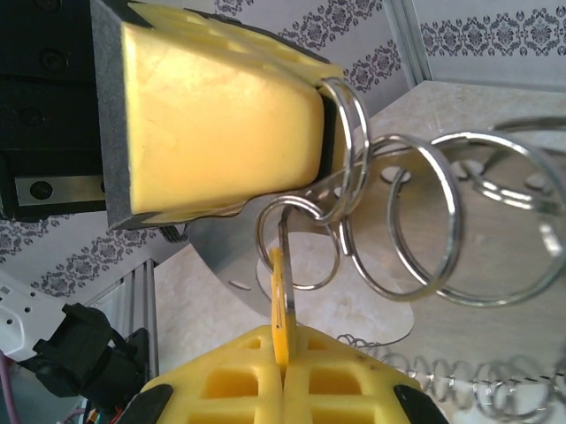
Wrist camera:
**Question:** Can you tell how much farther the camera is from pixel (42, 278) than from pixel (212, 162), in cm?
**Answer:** 62.6

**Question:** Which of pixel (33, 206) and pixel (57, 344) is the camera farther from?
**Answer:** pixel (57, 344)

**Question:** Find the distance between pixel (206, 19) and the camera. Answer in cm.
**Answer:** 9.1

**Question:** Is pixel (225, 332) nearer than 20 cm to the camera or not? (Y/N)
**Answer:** N

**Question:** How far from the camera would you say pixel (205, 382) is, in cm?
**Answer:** 6.9

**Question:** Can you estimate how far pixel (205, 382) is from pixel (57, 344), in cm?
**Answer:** 41.2

